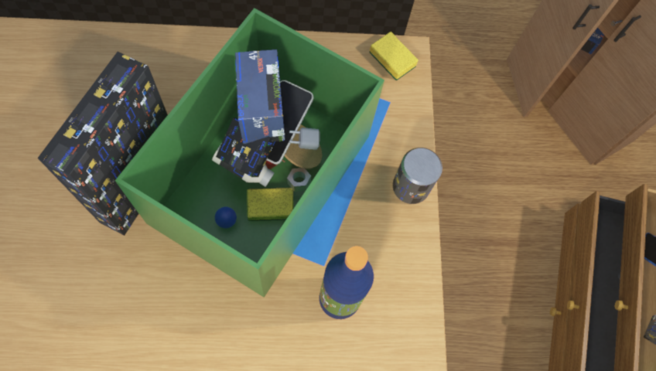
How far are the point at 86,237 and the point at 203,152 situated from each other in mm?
266

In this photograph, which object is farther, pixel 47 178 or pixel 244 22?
pixel 47 178

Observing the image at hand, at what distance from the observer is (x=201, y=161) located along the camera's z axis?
118.7cm

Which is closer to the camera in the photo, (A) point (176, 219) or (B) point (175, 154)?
(A) point (176, 219)

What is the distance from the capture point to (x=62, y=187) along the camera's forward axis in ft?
3.795

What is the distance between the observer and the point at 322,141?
1.218m

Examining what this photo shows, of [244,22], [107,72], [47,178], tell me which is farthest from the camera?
[47,178]

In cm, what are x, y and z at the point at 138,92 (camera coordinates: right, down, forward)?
(-28.6, -14.0, 92.5)

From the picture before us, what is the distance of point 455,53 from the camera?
2.362m

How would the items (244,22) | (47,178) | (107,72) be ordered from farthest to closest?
(47,178), (244,22), (107,72)

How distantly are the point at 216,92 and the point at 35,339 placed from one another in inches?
20.83

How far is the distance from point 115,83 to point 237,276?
0.379 metres

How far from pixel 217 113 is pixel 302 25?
2.049ft

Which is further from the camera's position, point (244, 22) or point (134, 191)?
point (244, 22)

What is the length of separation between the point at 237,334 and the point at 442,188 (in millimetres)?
1242

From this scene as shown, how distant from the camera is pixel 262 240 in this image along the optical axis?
1.138 meters

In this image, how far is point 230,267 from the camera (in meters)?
1.024

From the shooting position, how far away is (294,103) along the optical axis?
3.597 feet

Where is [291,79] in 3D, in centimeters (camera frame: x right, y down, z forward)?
(-7.1, -20.6, 119.2)

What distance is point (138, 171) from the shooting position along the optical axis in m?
0.978

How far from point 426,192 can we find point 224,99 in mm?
413

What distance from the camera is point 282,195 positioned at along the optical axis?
1.145m

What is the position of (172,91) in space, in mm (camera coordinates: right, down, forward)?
(-315, -190, 1242)
